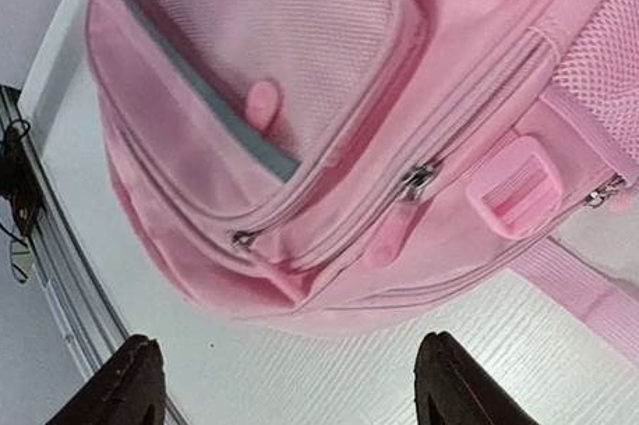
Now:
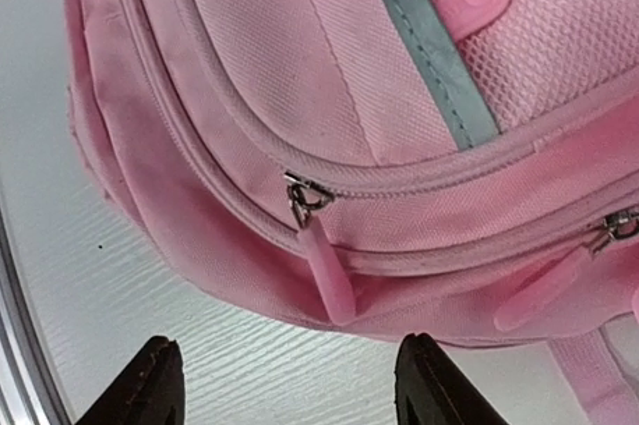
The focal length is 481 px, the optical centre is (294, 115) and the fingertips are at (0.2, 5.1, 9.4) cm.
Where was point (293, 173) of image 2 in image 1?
[229, 230]
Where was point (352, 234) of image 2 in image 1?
[290, 251]
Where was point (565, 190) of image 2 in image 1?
[373, 174]
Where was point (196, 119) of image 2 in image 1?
[199, 227]
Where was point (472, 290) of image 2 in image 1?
[358, 256]
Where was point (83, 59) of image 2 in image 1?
[136, 219]
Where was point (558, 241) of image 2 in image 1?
[386, 205]
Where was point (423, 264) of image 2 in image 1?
[320, 251]
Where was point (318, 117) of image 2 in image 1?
[227, 198]
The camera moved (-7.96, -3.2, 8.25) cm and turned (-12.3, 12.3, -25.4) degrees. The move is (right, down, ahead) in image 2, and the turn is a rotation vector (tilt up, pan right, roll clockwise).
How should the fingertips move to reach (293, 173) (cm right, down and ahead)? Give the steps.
Match in image 1: (229, 230)
Lens distortion: small
Corrected for the turn = (229, 230) rotated by (12.3, -12.3, 25.4) degrees = (102, 68)
Parallax in x = 102 − 293 = -191 px
Pixels from centre = 102 − 294 = -192 px
Depth = (focal length × move right − pixels from centre × move ahead) ÷ parallax = (481 × (-7.96) − (-192) × 8.25) ÷ (-191) = (-3828.76 − (-1584)) ÷ (-191) = -2244.76 ÷ (-191) = 11.8 cm
Right of the camera = (x − centre x) × depth ÷ focal length = (293 − 294) × 11.8 ÷ 481 = 0.0 cm
Down from the camera = (y − centre y) × depth ÷ focal length = (173 − 115) × 11.8 ÷ 481 = 1.4 cm
From the fingertips = (right, down, depth) − fingertips = (0.0, 1.4, 11.8) − (0.2, 5.1, 9.4) = (-0.2, -3.7, 2.4) cm
Would the fingertips close on that exact spot? no
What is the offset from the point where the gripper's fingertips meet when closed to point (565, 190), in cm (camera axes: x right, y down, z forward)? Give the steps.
Match in image 1: (373, 174)
Lens distortion: too large to triangulate
Depth by eye ≈ 9.8 cm
Right of the camera ≈ 6.3 cm
Down from the camera ≈ 1.7 cm
From the fingertips = (right, down, depth) − fingertips = (6.3, 1.7, 9.8) − (0.2, 5.1, 9.4) = (6.1, -3.4, 0.4) cm
Would the fingertips close on that exact spot? no
